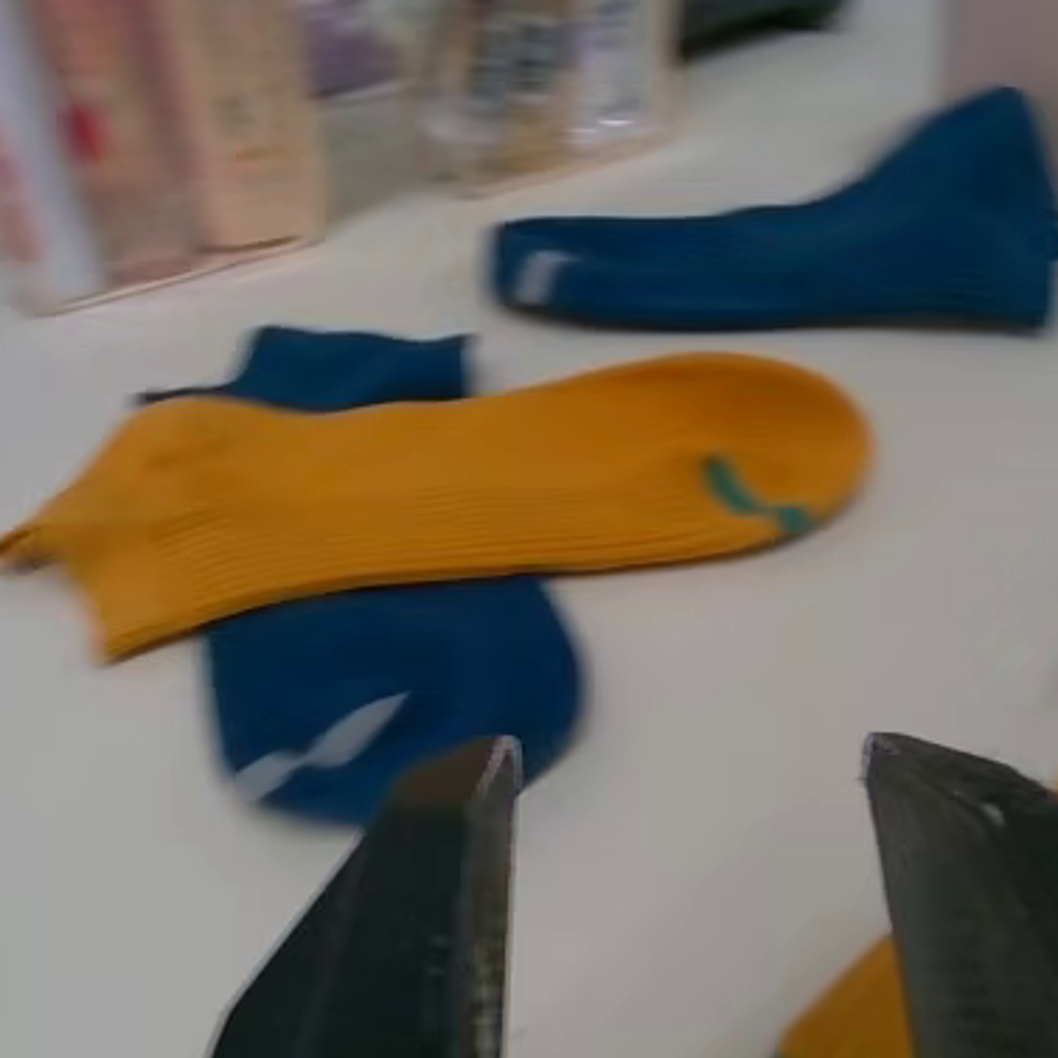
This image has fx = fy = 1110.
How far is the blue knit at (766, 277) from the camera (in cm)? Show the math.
Actual size ≈ 16.0 cm
Opposite edges: (604, 322), (1056, 197)
Size in pixels = √((1056 − 604)² + (322 − 197)²) = 469 px
Depth = focal length × actual size / size in pixels = 1110 × 16.0 / 469 = 37.9 cm
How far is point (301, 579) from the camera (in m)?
0.266
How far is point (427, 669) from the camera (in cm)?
24.0
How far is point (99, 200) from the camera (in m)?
0.383
